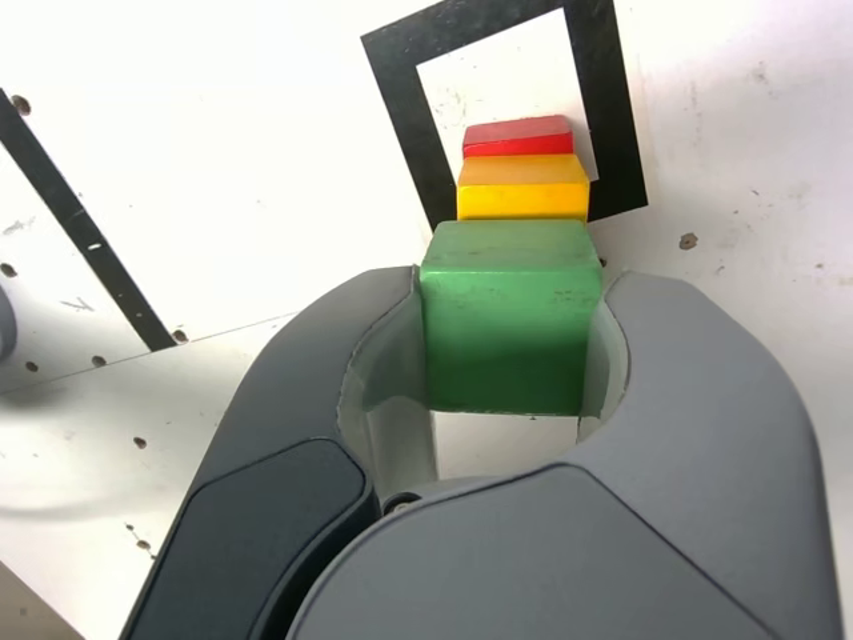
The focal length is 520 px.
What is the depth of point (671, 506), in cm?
5.8
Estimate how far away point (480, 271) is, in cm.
10.9
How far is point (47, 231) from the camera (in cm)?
28.0
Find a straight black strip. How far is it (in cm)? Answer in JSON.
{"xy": [65, 219], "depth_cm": 27.5}
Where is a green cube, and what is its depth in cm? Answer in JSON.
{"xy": [508, 312], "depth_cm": 11.0}
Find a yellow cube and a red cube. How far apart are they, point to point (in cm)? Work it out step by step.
Yellow cube: at (523, 188), depth ≈ 15.4 cm
Red cube: at (520, 134), depth ≈ 19.4 cm
Offset across the image ≈ 3.2 cm
Depth offset = 19.4 − 15.4 = 4.0 cm
Distance = √(offset across the image² + depth offset²) = √(3.2² + 4.0²) = 5.1 cm
